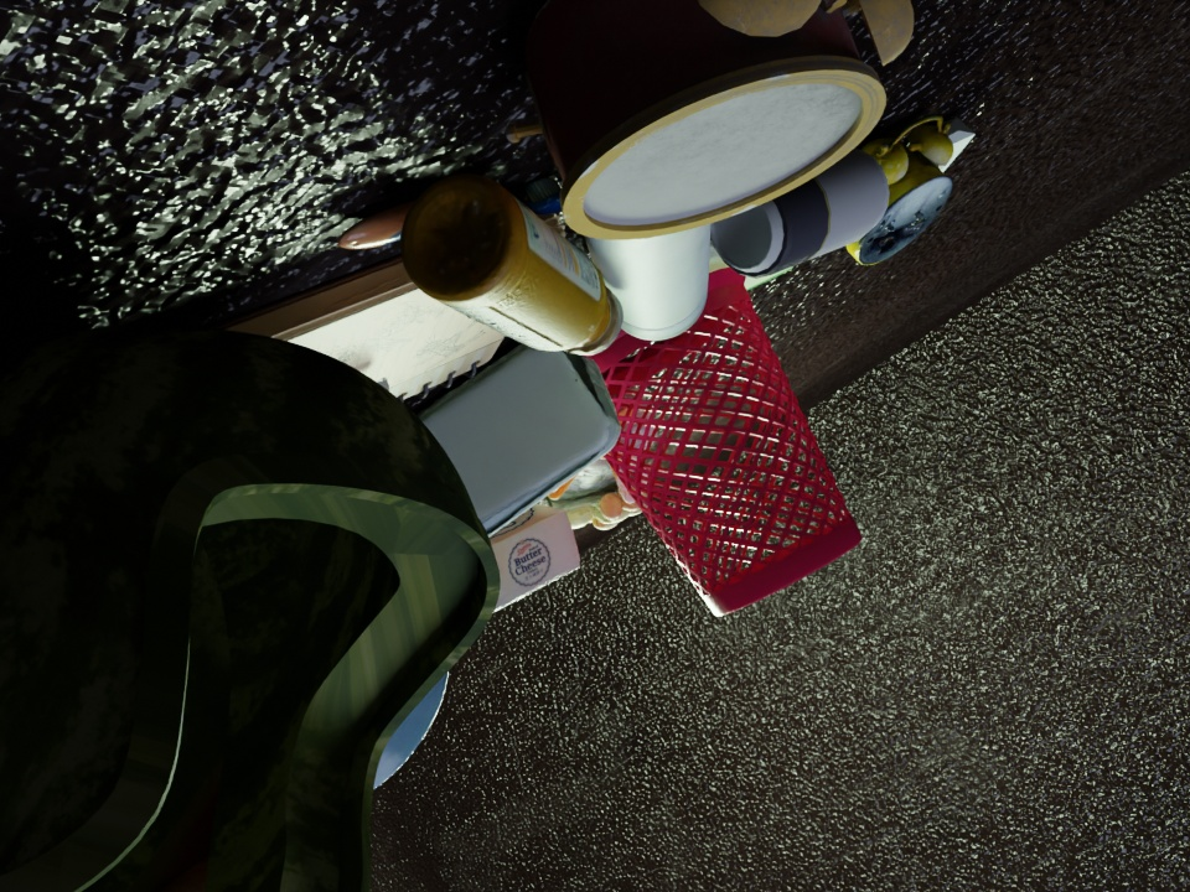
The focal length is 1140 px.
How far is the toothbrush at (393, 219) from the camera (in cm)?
51.3
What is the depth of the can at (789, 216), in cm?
73.2
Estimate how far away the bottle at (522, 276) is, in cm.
53.6
